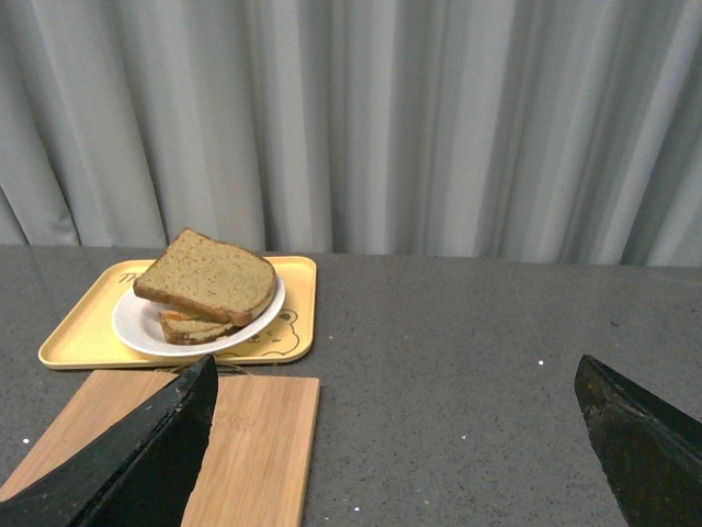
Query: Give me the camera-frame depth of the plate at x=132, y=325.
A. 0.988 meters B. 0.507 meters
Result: B.
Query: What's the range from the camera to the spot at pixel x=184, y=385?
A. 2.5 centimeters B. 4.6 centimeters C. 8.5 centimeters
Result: C.
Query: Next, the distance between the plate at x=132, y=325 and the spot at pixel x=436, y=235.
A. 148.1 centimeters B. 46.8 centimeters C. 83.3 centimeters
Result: B.
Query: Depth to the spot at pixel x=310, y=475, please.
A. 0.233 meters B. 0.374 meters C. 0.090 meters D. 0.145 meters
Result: B.
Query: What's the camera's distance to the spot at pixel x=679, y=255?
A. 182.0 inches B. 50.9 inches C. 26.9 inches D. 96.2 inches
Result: C.
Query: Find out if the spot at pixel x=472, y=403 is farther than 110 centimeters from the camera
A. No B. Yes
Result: A.
